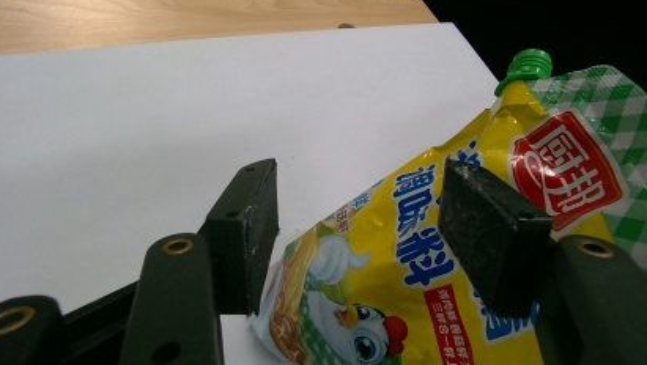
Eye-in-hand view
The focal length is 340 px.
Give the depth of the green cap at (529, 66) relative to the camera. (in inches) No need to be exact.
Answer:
About 6 inches
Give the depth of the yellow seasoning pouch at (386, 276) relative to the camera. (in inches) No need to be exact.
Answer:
About 6 inches
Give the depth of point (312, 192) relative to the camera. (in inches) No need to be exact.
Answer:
About 11 inches
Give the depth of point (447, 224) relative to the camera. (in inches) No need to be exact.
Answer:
About 4 inches
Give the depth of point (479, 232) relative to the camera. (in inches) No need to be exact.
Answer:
About 3 inches
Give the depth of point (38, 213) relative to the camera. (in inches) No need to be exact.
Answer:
About 7 inches
